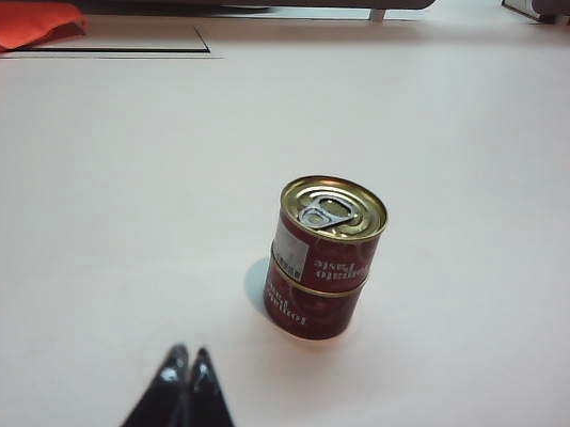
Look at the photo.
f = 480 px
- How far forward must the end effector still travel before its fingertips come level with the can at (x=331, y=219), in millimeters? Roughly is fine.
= 135
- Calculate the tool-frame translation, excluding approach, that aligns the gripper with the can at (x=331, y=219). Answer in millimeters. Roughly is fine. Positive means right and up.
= (55, -58)
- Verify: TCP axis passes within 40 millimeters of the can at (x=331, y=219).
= no
